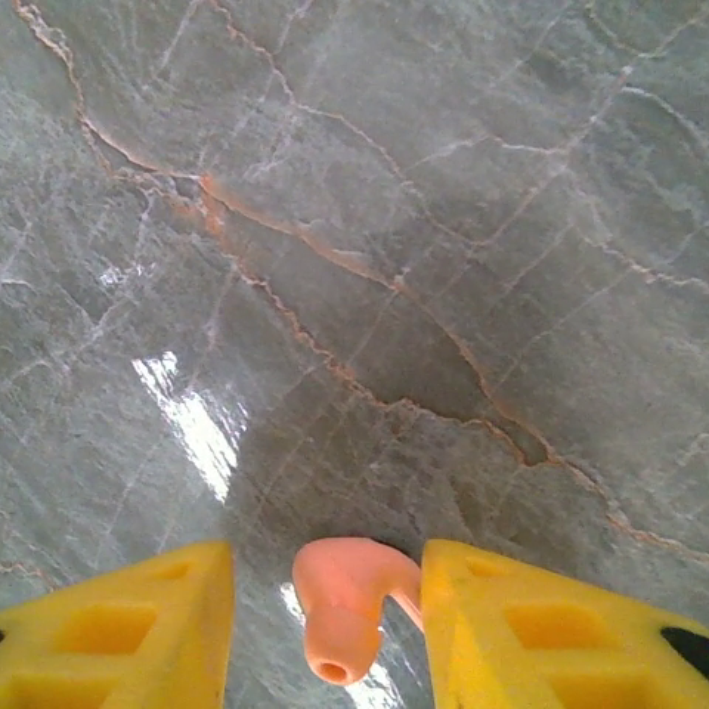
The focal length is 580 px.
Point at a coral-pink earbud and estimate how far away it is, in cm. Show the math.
Position in the image: (346, 598)
Edge pixels: (350, 537), (372, 663)
Size in the image = sqrt((372 - 350)^2 + (663 - 537)^2) = 128 px
Real size: about 2.0 cm
Distance = focal length * real size / size in the image = 580 * 2.0 / 128 = 9.1 cm
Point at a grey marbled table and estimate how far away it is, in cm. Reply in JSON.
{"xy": [437, 222], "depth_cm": 9.1}
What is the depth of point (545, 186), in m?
0.087
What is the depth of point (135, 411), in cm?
10.7
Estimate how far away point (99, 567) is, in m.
0.113
